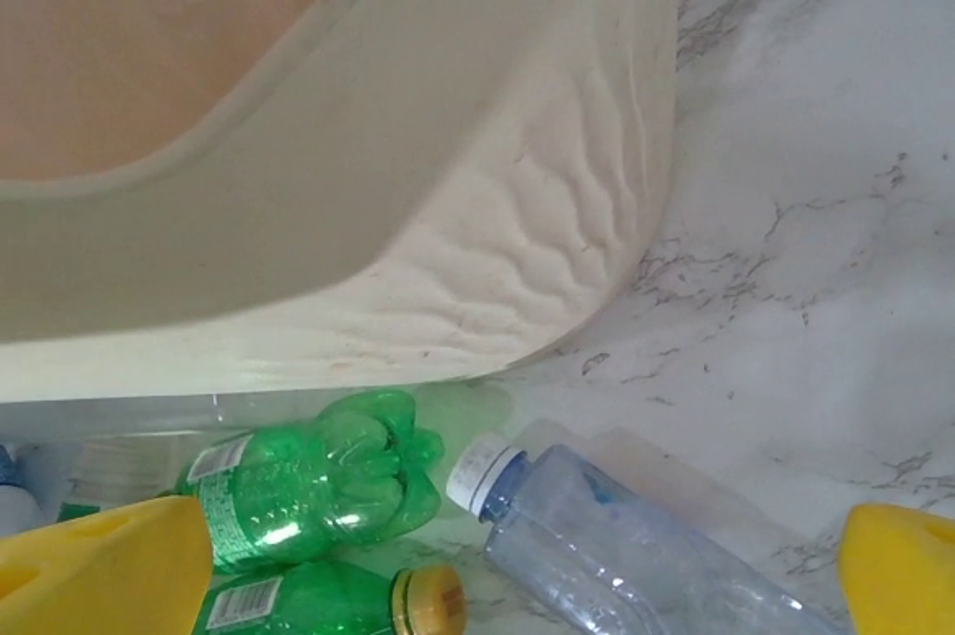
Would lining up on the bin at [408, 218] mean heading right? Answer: no
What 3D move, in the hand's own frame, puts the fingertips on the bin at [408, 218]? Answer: 0.018 m to the left, 0.040 m up, 0.024 m forward
